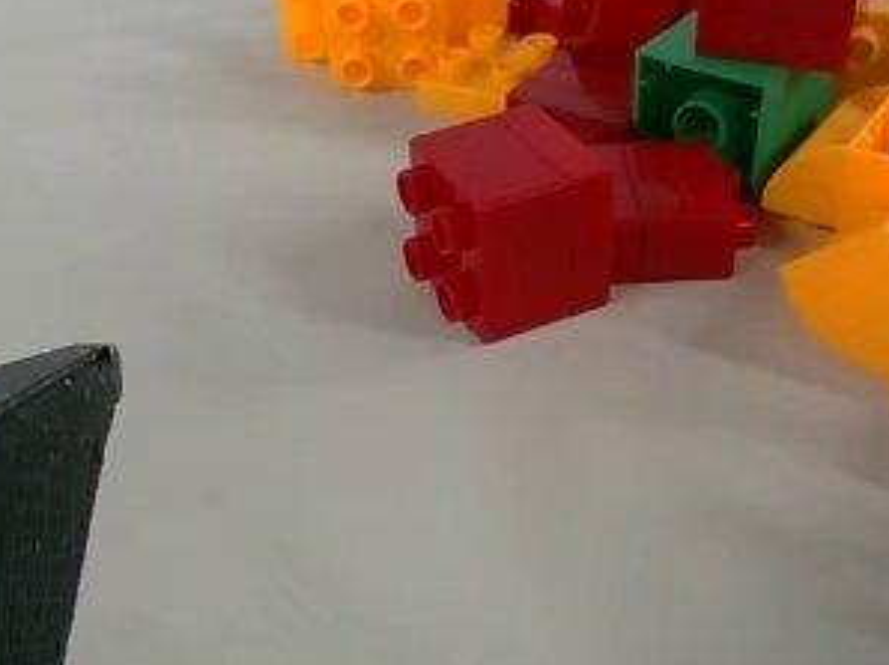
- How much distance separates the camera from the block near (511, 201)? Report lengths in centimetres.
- 21.3 centimeters
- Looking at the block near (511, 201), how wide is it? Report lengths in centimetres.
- 4.2 centimeters
